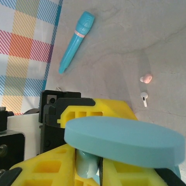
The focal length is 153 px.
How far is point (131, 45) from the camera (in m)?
0.374
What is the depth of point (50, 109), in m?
0.137
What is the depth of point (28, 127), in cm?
15.0
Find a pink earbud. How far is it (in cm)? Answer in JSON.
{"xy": [146, 79], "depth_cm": 33.0}
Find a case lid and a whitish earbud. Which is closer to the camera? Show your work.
Case lid: at (125, 141), depth ≈ 5.9 cm
Whitish earbud: at (143, 98), depth ≈ 33.6 cm
Depths: 5.9 < 33.6
Answer: case lid
